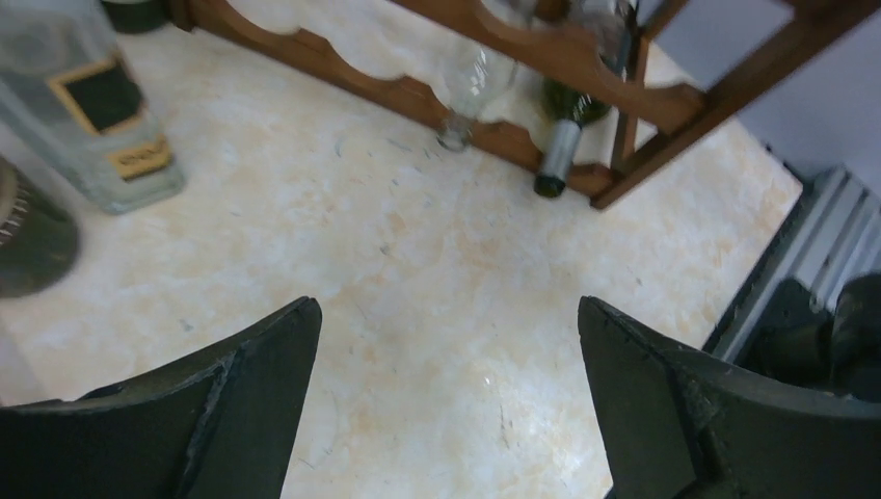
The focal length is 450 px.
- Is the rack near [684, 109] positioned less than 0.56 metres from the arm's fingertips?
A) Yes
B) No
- A
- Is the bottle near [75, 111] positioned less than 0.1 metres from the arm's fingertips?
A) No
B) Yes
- A
